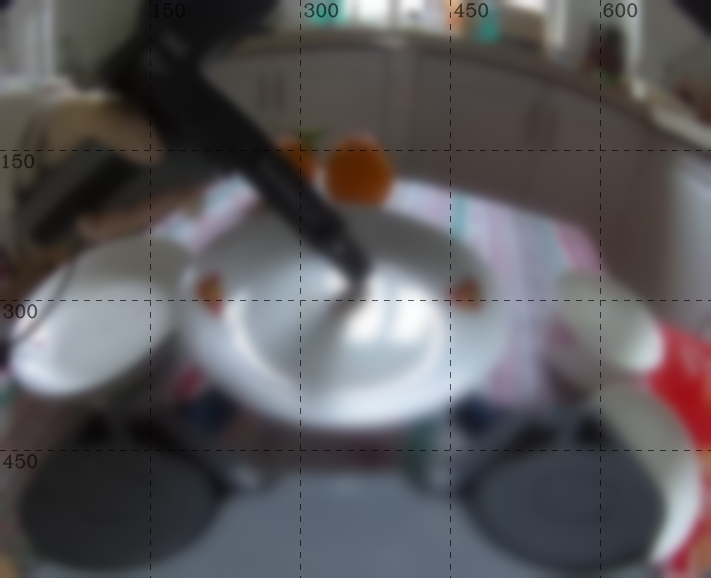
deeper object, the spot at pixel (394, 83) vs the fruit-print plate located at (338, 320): The spot at pixel (394, 83).
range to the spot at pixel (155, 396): 19 cm.
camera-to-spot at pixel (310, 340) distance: 16 cm.
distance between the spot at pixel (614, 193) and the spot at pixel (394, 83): 77 cm.
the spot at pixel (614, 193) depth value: 75 cm.
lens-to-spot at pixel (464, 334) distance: 16 cm.
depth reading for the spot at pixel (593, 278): 22 cm.
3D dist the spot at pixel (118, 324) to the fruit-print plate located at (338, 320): 18 cm.
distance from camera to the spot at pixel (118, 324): 22 cm.
